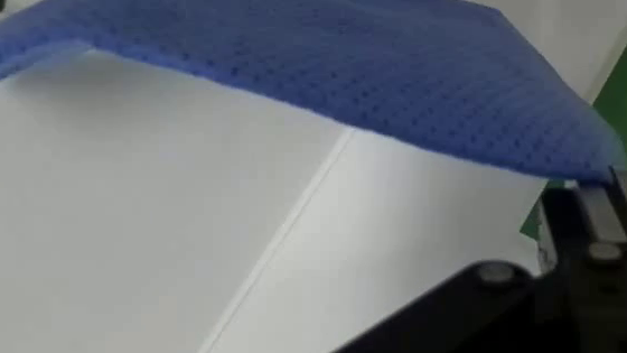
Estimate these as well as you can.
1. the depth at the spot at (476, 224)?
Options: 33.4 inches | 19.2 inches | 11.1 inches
19.2 inches
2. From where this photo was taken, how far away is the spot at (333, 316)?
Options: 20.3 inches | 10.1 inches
20.3 inches
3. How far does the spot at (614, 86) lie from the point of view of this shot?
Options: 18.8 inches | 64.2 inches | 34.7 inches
18.8 inches
